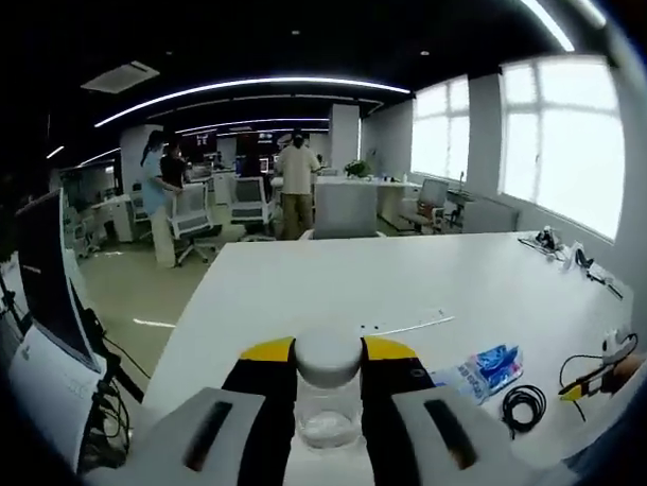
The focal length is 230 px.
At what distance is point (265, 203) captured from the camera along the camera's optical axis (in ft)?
8.211

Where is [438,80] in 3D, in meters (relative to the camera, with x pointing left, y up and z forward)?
(-2.044, 2.914, 2.820)

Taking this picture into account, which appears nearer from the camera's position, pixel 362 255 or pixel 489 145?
pixel 362 255

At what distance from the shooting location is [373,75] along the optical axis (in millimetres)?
3381

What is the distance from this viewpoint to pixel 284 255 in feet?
2.857

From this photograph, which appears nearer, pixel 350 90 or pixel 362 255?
pixel 362 255

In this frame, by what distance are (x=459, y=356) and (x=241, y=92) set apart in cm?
560.5

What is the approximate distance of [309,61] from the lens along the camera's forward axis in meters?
2.852

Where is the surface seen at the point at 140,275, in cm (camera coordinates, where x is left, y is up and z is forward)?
(224.7, -40.5, 204.4)

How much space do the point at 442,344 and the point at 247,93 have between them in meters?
5.629

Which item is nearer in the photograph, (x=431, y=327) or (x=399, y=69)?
(x=431, y=327)

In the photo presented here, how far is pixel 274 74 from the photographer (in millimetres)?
3004

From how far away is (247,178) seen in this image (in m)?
2.343

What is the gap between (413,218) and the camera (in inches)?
113.21

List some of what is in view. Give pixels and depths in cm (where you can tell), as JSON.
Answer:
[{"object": "white table", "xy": [331, 283], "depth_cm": 67.9}, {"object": "clear jar", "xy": [327, 396]}, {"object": "blue packet", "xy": [479, 372], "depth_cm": 30.1}, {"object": "black cable coil", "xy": [524, 406]}]

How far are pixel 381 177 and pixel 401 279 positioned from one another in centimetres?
342.9

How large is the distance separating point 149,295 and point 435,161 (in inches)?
183.44

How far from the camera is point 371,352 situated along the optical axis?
0.307ft
